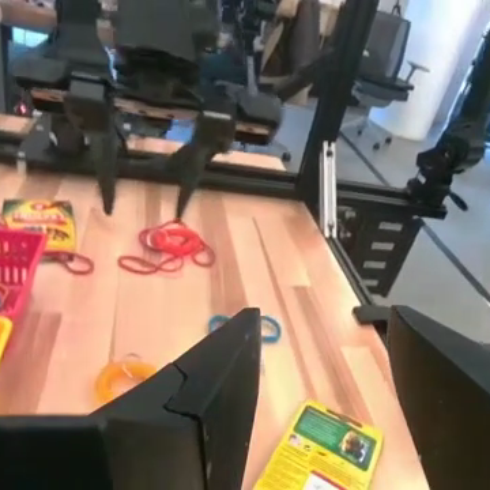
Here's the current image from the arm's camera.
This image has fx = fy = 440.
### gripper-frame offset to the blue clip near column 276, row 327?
Left: 0.025 meters, down: 0.174 meters, forward: 0.301 meters.

